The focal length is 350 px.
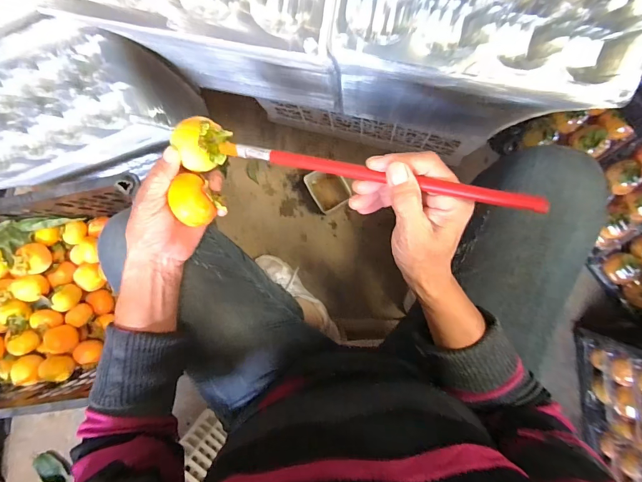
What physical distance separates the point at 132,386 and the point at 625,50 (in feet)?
1.76

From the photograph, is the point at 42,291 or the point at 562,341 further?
the point at 562,341

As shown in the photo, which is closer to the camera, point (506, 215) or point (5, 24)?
point (506, 215)

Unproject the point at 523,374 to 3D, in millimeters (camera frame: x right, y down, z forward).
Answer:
(203, 133, 355)

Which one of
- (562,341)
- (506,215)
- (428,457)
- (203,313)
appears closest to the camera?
(428,457)

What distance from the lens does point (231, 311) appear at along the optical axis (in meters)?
0.46

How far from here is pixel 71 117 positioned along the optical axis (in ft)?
1.64

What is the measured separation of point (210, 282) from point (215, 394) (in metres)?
0.16

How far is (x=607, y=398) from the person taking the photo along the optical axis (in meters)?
0.67

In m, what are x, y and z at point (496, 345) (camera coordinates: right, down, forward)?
(0.169, 0.101, 0.343)

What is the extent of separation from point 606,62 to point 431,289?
245 mm

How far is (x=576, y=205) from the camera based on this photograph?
0.34 m

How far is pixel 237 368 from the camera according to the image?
47.3 centimetres

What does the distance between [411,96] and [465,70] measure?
19.5 cm

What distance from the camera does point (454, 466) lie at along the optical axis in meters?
0.26

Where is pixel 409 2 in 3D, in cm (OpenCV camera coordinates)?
(7.5, -20.3, 30.3)

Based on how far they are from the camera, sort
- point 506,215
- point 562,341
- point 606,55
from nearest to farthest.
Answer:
point 606,55, point 506,215, point 562,341

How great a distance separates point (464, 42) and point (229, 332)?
1.343ft

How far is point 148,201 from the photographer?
33.1 cm

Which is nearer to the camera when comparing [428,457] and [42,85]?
[428,457]

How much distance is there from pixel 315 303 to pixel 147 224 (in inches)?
16.93

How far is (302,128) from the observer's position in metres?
0.80

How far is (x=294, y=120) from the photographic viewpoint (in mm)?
787
